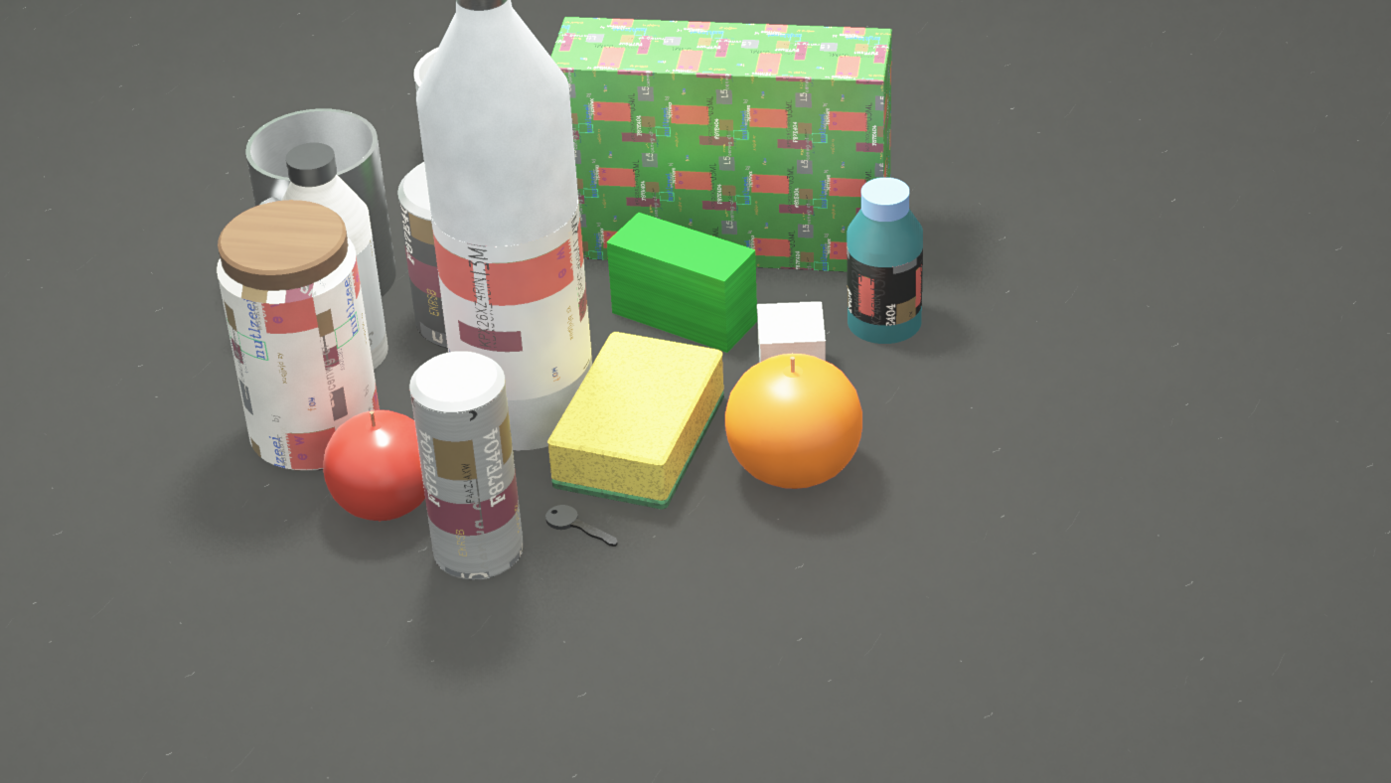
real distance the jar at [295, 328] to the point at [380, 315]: 0.15 meters.
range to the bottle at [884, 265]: 1.61 meters.
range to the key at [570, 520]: 1.53 meters.
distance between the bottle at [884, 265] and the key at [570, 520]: 0.26 meters.
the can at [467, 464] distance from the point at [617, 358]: 0.19 meters.
